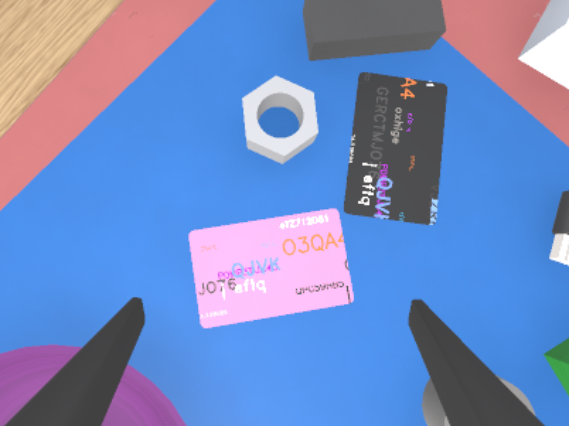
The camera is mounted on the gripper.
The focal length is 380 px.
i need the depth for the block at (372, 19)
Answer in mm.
approximately 206 mm
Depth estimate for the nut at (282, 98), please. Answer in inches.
approximately 8.1 in
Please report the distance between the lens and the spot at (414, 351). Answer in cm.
approximately 21.4 cm
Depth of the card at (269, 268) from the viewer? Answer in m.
approximately 0.211 m
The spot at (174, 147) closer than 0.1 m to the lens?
no
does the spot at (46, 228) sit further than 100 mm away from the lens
yes
